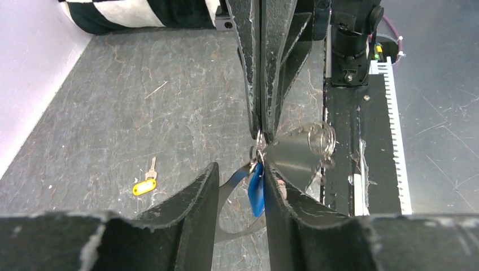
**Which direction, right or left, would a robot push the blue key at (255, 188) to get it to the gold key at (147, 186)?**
Left.

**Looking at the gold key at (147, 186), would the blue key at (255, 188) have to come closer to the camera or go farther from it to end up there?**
Farther.

